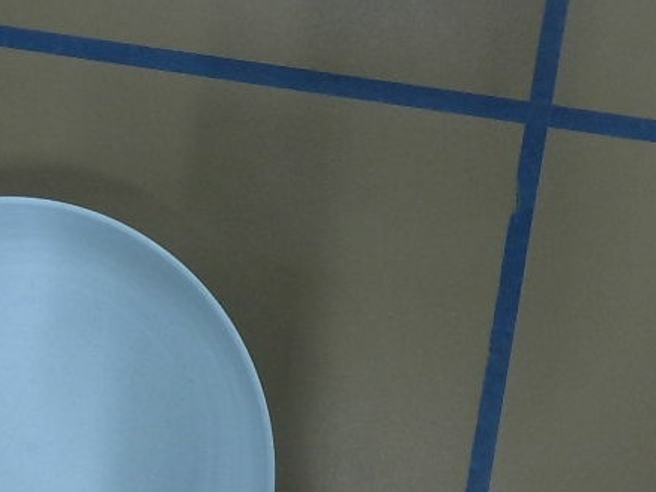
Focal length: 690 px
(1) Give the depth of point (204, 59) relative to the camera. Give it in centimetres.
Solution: 30.8 cm.
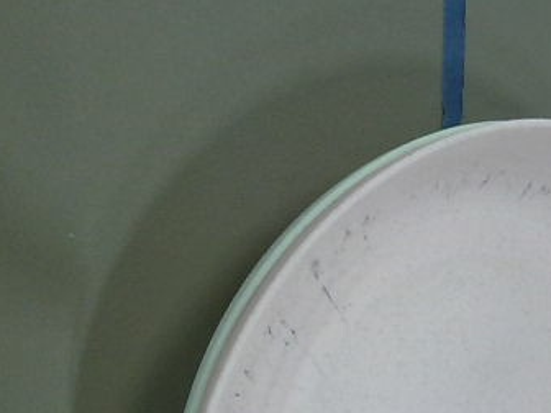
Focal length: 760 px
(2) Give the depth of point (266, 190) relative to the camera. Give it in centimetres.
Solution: 24.2 cm.
